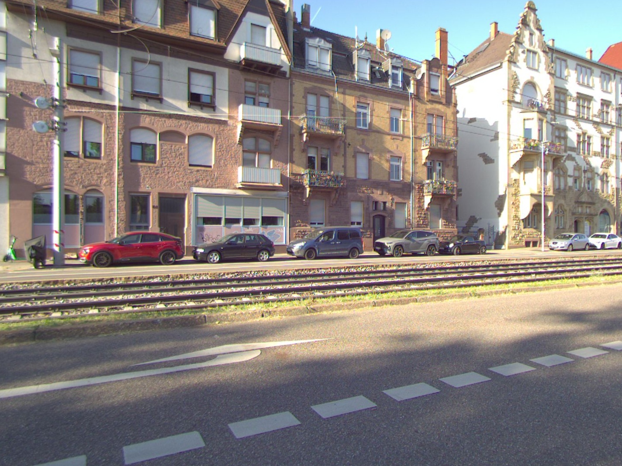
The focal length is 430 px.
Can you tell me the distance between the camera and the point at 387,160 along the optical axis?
3166cm

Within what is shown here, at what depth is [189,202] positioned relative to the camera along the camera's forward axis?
2538 cm

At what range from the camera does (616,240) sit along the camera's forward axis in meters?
37.9

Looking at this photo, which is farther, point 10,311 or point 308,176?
point 308,176

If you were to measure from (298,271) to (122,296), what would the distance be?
605cm

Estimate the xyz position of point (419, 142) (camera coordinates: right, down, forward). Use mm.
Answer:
(8449, -6747, 32608)

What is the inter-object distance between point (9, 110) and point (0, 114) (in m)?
0.41

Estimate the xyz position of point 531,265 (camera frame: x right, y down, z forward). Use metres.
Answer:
(9.57, 1.34, 18.02)

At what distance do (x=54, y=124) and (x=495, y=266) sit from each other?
1921 centimetres

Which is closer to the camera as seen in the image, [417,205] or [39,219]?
[39,219]

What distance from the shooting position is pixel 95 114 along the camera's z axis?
76.4 feet

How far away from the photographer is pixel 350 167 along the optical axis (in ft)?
98.8

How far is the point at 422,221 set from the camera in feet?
108

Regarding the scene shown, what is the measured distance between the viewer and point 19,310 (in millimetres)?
8746

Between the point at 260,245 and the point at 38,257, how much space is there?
31.4ft

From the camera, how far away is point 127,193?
24.2m

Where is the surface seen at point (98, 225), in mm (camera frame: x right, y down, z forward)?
(-11184, -366, 23613)

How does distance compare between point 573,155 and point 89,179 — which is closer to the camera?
point 89,179

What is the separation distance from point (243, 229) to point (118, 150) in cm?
795

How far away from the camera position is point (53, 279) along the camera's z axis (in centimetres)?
1256

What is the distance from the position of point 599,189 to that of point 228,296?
4714 centimetres

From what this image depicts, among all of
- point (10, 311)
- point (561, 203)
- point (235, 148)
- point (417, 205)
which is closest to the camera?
point (10, 311)

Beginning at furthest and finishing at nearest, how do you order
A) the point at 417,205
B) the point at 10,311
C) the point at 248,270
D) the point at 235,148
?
the point at 417,205
the point at 235,148
the point at 248,270
the point at 10,311
